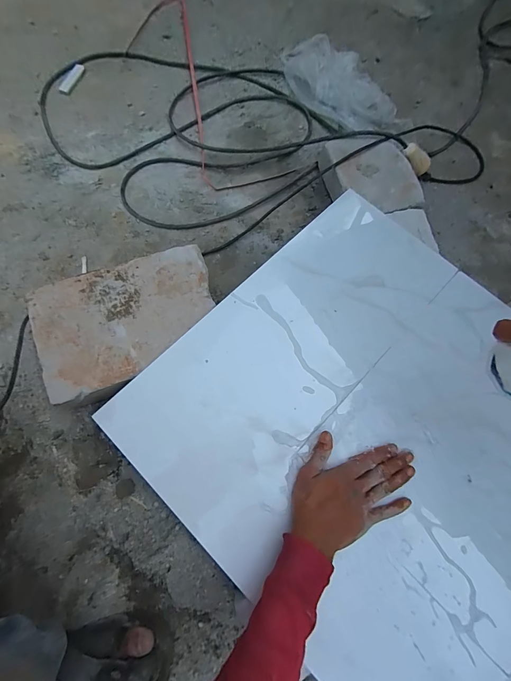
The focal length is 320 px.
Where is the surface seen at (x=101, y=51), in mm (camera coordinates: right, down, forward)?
(-391, -734, 801)

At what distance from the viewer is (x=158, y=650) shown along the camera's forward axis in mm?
418

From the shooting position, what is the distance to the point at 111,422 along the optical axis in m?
0.455

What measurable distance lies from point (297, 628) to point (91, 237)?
27.69 inches

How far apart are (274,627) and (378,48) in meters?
1.190

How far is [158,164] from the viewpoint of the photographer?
71.2 cm

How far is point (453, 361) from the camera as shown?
0.503 m

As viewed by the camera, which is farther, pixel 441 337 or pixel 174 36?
pixel 174 36

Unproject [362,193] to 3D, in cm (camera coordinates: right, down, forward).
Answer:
(20.5, -28.1, 60.5)

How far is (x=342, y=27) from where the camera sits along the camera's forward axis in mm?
835

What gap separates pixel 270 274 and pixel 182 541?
1.392ft

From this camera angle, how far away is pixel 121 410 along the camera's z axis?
1.516ft

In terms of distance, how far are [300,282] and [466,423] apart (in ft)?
1.092

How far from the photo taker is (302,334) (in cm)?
50.9

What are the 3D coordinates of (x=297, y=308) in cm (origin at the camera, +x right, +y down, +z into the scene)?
(6.8, -5.2, 51.9)

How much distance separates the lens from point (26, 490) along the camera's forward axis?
1.595ft

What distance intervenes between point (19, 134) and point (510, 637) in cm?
122.7

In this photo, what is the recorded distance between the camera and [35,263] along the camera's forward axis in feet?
2.006

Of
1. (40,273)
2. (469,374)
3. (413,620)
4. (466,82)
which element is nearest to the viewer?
(413,620)

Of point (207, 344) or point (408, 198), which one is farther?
point (408, 198)

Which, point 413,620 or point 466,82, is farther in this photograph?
point 466,82

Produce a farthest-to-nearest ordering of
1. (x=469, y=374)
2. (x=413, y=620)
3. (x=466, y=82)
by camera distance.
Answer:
(x=466, y=82), (x=469, y=374), (x=413, y=620)

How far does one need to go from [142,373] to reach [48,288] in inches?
8.63
